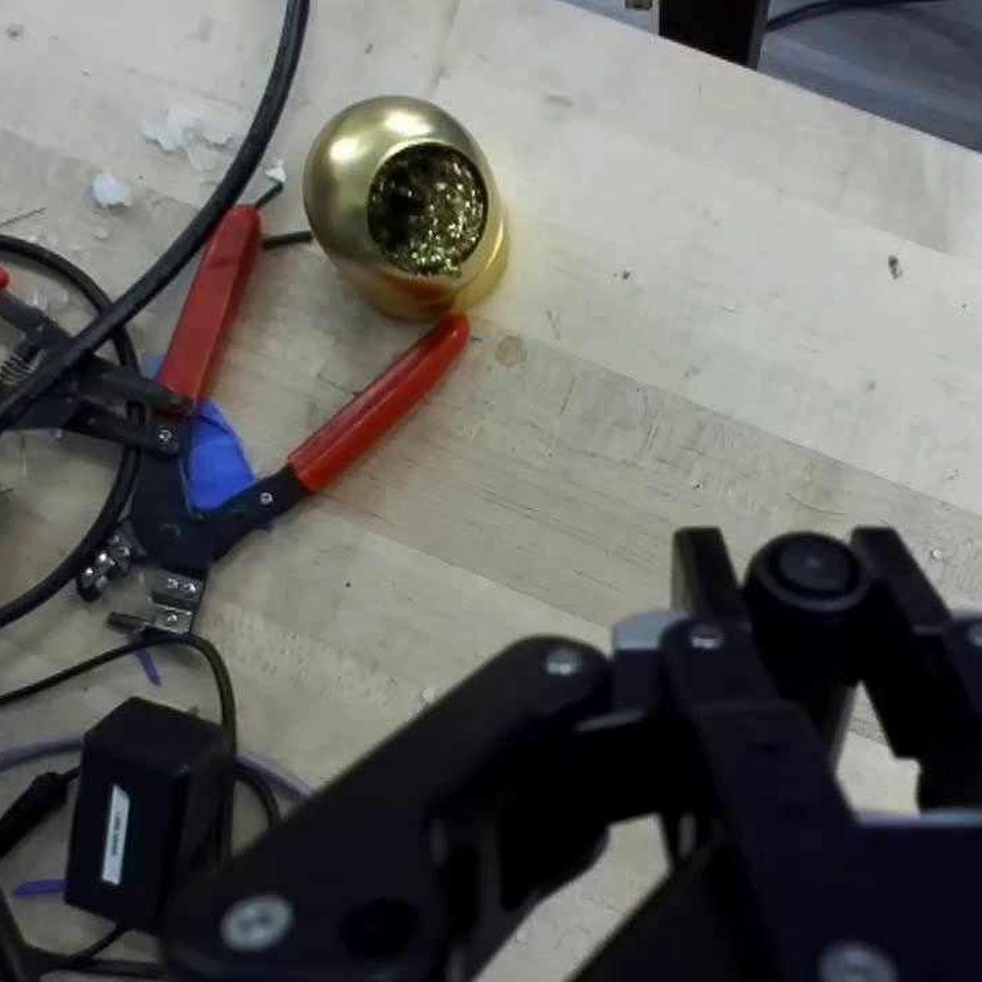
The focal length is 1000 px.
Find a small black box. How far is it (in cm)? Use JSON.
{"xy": [154, 779], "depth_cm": 32.2}
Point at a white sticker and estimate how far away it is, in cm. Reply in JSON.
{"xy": [117, 836], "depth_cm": 32.8}
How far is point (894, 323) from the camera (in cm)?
38.5
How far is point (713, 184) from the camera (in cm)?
39.5
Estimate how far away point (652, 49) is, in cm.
40.3
